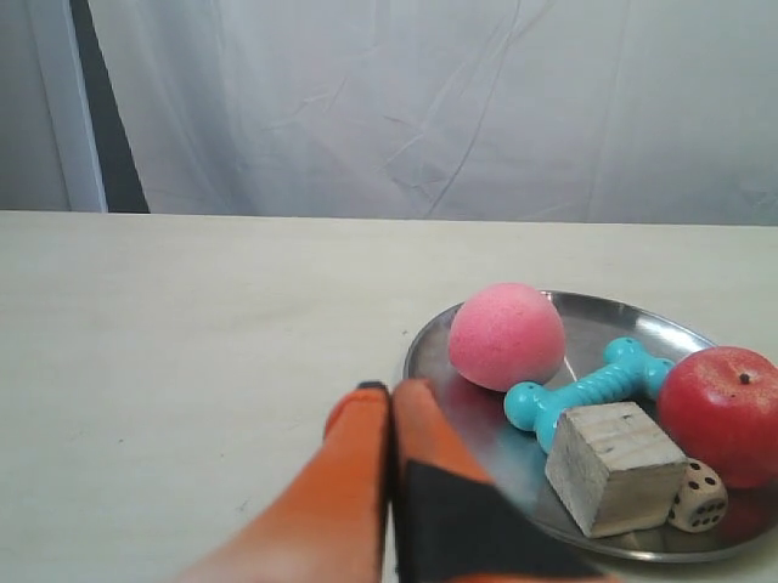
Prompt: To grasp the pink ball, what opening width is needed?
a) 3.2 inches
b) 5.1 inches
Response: a)

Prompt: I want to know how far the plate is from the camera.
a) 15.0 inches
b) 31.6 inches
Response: a)

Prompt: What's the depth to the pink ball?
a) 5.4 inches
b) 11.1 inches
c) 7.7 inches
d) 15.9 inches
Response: d)

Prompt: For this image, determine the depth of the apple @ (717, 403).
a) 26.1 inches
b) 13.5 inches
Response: b)

